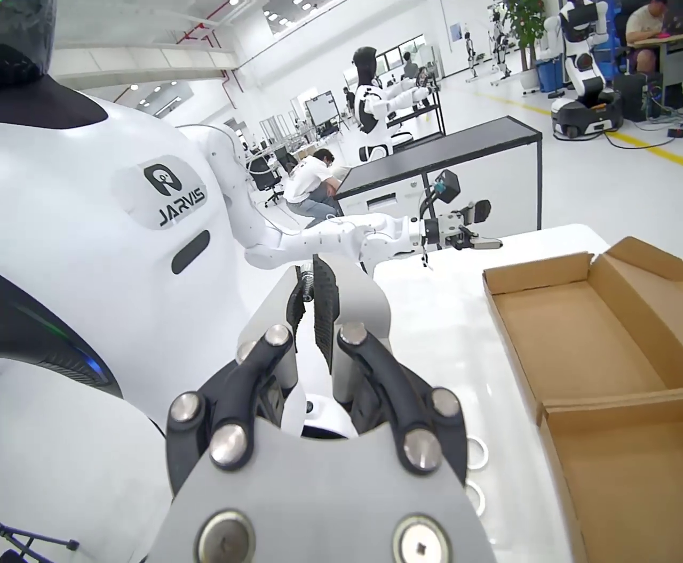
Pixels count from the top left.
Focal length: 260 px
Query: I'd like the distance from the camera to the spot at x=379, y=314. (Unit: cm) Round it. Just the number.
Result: 10
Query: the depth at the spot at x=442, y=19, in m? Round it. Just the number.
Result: 4.53
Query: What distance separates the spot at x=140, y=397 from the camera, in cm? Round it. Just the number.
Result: 27
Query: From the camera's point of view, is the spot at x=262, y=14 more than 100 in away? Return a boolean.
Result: true
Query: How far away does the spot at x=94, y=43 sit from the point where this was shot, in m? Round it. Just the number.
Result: 3.88
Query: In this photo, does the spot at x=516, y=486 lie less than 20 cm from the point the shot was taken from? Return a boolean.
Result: false
